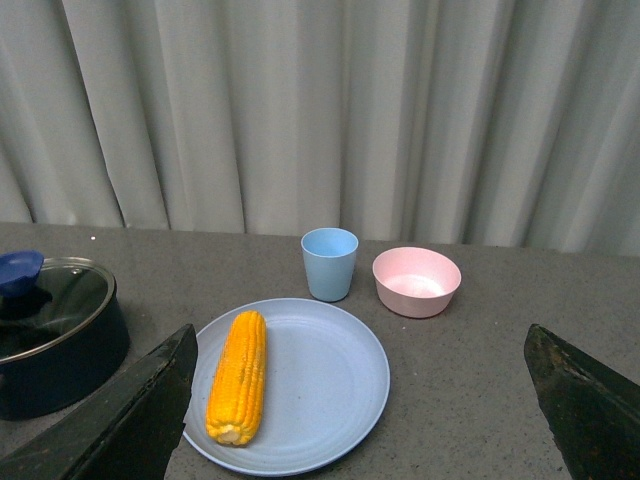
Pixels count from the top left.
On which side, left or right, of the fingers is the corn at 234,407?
Left.
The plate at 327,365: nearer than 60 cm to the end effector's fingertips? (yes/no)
Yes.
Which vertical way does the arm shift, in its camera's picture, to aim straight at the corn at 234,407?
Down.
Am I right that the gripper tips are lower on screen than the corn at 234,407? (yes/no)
No.
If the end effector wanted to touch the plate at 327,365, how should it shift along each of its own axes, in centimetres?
Left by 0.1 cm; down by 27.8 cm; forward by 24.9 cm.
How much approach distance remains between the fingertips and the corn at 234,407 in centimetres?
16.0 cm.
